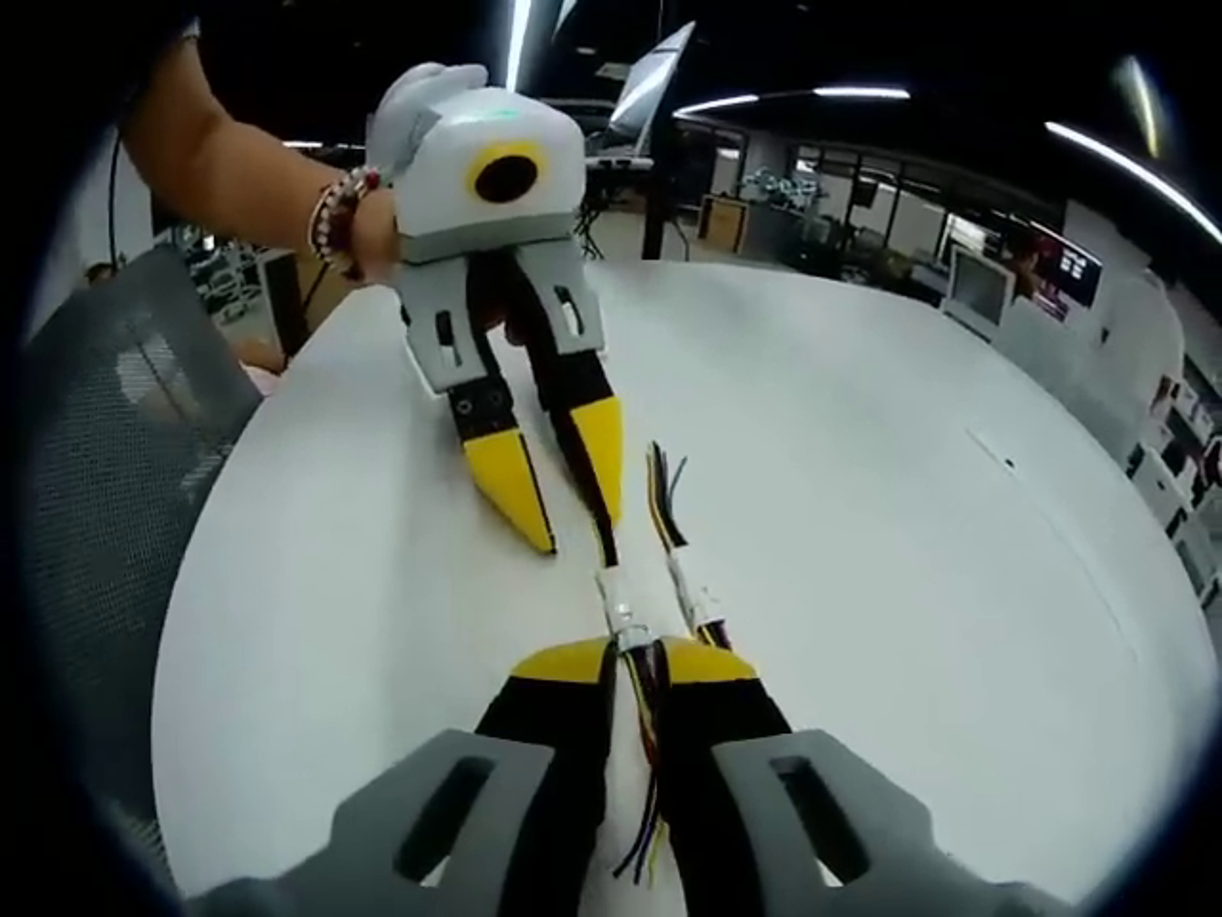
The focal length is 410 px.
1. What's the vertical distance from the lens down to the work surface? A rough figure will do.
The lens's height over the work surface is 129 millimeters.
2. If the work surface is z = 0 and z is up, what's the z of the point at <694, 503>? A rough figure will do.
Measured up from the work surface, the point at <694, 503> is at 0 millimeters.
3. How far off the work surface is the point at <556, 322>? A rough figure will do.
The point at <556, 322> is 67 millimeters above the work surface.
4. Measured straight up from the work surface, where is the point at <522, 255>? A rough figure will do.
Relative to the work surface, the height of the point at <522, 255> is 92 millimeters.
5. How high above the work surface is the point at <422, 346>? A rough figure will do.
Relative to the work surface, the height of the point at <422, 346> is 67 millimeters.
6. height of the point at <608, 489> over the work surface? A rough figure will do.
The point at <608, 489> is 19 millimeters above the work surface.
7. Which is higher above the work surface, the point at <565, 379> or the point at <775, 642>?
The one that's higher is the point at <565, 379>.
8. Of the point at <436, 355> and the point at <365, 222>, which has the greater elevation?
Of the point at <436, 355> and the point at <365, 222>, the point at <365, 222> is higher.
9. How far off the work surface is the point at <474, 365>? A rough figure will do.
Measured up from the work surface, the point at <474, 365> is at 59 millimeters.
